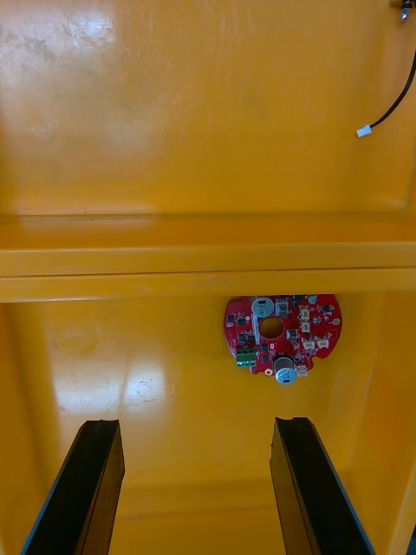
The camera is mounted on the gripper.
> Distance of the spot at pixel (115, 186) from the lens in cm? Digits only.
22.9
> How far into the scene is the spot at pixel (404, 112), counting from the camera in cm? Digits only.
22.7
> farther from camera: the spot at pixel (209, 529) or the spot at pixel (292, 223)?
spot at pixel (209, 529)
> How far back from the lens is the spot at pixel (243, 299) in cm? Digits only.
26.1
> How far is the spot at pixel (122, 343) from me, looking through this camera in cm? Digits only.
27.0
